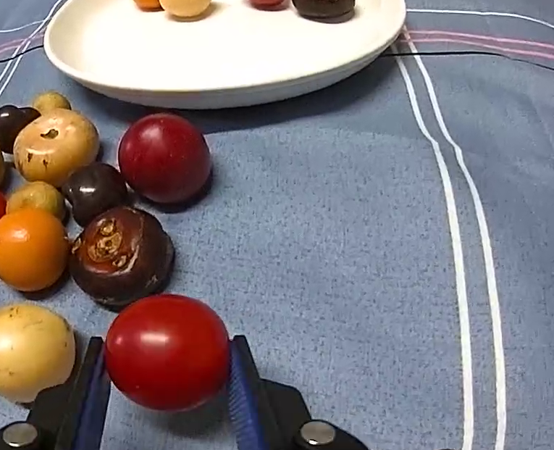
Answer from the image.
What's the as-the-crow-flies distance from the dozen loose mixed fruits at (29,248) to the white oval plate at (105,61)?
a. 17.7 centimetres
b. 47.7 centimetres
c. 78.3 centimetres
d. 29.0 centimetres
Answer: a. 17.7 centimetres
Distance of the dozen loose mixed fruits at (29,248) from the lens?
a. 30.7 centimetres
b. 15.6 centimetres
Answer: b. 15.6 centimetres
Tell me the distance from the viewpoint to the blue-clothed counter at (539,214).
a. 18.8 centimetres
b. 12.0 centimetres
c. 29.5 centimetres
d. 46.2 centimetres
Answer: a. 18.8 centimetres
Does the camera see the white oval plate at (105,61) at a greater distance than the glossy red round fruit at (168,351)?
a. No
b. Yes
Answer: b. Yes
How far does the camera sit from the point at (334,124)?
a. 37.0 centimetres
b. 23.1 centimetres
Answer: b. 23.1 centimetres
